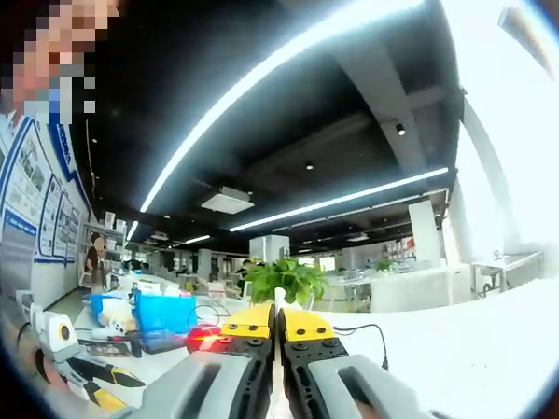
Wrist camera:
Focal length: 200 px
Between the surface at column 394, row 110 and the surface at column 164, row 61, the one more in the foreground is the surface at column 164, row 61.
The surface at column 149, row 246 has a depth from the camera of 5.70 m.
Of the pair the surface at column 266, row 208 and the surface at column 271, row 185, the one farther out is the surface at column 266, row 208.
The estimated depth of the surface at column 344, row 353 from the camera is 0.06 m.
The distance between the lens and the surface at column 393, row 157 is 2.88 m.
